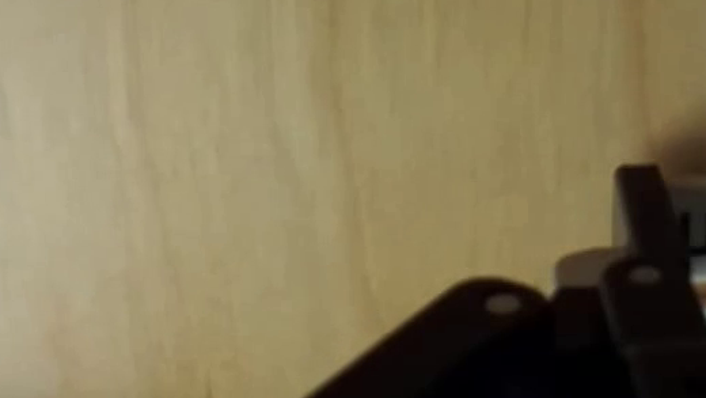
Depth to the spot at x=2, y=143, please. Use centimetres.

18.3

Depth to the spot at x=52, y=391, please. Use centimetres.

20.1

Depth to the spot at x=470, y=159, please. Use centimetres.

17.1

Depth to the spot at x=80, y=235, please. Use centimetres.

18.8

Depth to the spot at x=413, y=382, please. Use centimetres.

10.7

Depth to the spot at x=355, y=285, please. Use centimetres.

18.4

